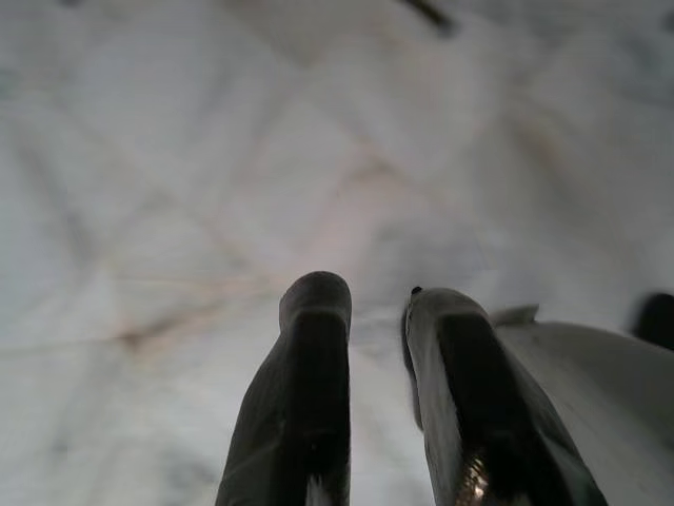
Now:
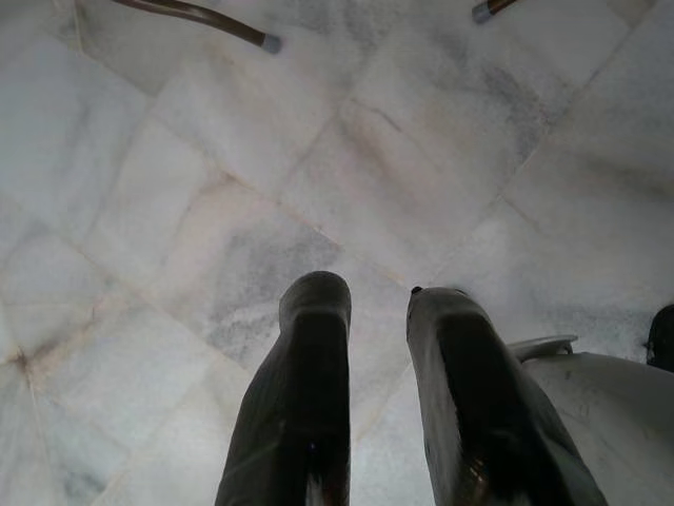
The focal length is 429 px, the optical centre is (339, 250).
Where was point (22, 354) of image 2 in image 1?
[131, 332]
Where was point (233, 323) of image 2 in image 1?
[374, 320]
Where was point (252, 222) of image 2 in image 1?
[404, 215]
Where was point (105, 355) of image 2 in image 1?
[226, 341]
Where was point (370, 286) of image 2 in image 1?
[526, 292]
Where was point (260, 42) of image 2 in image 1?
[434, 24]
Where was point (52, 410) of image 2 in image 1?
[161, 394]
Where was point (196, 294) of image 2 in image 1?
hidden
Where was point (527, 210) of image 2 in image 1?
out of view
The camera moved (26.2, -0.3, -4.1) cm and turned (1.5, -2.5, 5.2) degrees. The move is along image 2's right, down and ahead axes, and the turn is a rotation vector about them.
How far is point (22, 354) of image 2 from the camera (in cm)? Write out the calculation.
Match in image 1: (131, 332)
Lens distortion: small
Corrected for the turn = (131, 332) rotated by (-1.5, 2.5, -5.2) degrees = (161, 359)
Shift in x = 161 − 22 = 139 px
Pixels from centre = 161 − 339 = -178 px
Depth = (focal length × move right − pixels from centre × move ahead) ÷ shift = (429 × 26.2 − (-178) × (-4.1)) ÷ 139 = (11239.8 − 729.8) ÷ 139 = 10510 ÷ 139 = 75.6 cm
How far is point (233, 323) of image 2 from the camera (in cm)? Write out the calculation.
Match in image 1: (374, 320)
Lens distortion: small
Corrected for the turn = (374, 320) rotated by (-1.5, 2.5, -5.2) degrees = (400, 328)
Shift in x = 400 − 233 = 167 px
Pixels from centre = 400 − 339 = 61 px
Depth = (focal length × move right − pixels from centre × move ahead) ÷ shift = (429 × 26.2 − 61 × (-4.1)) ÷ 167 = (11239.8 − (-250.1)) ÷ 167 = 11489.9 ÷ 167 = 68.8 cm
